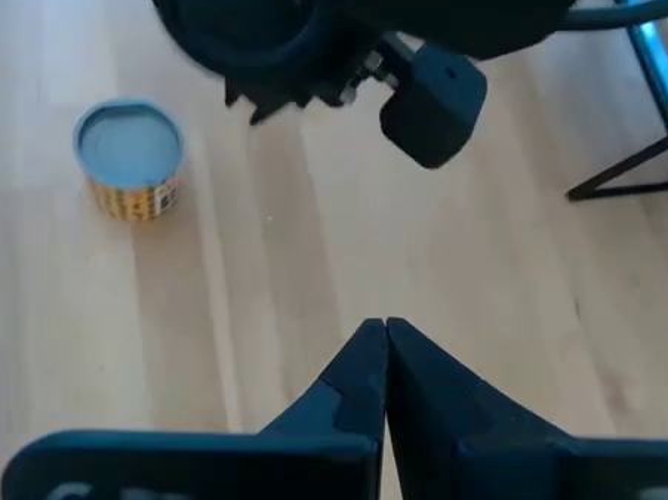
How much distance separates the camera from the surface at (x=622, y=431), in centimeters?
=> The range from the camera to the surface at (x=622, y=431) is 42.5 centimeters.
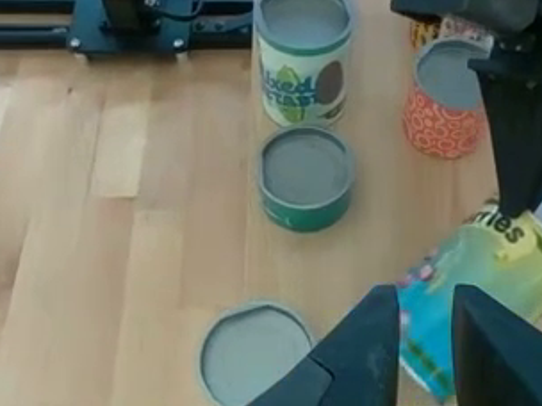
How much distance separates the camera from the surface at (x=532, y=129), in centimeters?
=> The range from the camera to the surface at (x=532, y=129) is 26.3 centimeters.
